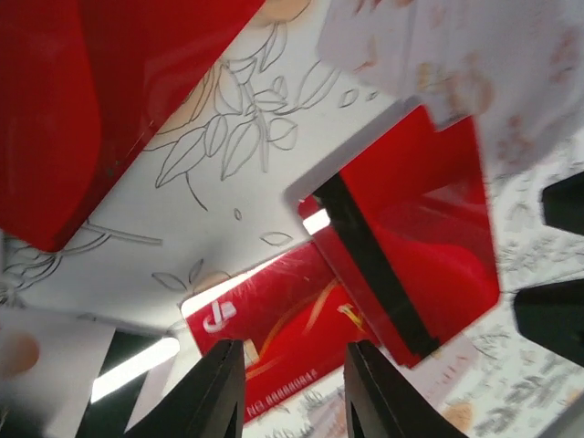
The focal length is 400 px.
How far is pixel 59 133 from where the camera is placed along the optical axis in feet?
0.28

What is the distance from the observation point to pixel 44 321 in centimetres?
9.8

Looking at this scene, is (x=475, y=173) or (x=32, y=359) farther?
(x=475, y=173)

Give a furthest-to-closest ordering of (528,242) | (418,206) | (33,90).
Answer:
(528,242), (418,206), (33,90)

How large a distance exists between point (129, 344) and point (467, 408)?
0.539ft

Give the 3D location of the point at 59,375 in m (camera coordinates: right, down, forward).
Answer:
(-0.061, 0.041, 0.102)

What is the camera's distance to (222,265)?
11.5 centimetres

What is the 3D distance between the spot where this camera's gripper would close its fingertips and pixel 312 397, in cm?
5.8

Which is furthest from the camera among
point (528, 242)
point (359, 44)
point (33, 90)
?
point (528, 242)

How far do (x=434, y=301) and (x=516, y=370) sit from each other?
0.285ft

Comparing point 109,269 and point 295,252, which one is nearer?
point 109,269

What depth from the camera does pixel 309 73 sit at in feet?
0.36

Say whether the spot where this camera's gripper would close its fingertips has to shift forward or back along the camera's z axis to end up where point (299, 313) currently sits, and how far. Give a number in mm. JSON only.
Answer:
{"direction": "forward", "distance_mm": 36}

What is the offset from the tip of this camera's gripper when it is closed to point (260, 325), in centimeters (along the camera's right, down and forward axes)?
(-1.1, 0.0, 3.1)

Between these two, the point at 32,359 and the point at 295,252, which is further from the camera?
the point at 295,252

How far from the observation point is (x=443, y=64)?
0.421ft

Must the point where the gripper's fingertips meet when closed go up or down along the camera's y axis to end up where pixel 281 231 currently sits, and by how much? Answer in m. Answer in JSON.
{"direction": "up", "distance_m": 0.030}

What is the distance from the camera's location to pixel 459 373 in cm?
17.9

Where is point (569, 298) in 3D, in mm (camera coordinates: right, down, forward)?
(71, 20, 101)

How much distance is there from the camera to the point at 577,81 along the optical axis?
0.16 m

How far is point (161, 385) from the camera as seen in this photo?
116mm

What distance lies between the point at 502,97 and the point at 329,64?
2.88 inches

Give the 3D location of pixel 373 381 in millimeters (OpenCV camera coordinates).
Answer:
(15, 29, 71)

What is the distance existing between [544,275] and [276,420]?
142 millimetres

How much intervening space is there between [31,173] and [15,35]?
28 millimetres

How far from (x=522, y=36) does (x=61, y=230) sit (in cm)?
16.0

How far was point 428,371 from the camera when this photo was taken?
0.554 feet
